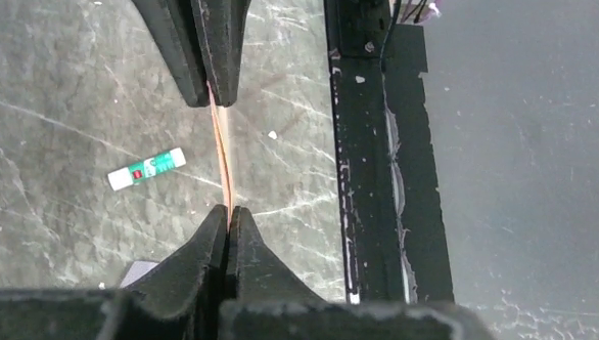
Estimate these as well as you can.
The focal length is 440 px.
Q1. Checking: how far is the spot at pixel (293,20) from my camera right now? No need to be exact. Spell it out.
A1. Fifty-five centimetres.

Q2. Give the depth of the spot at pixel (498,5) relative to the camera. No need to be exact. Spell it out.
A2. Sixty-two centimetres.

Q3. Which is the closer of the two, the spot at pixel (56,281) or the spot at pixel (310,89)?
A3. The spot at pixel (56,281).

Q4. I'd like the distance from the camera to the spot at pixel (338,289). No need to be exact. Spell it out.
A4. Forty-eight centimetres.

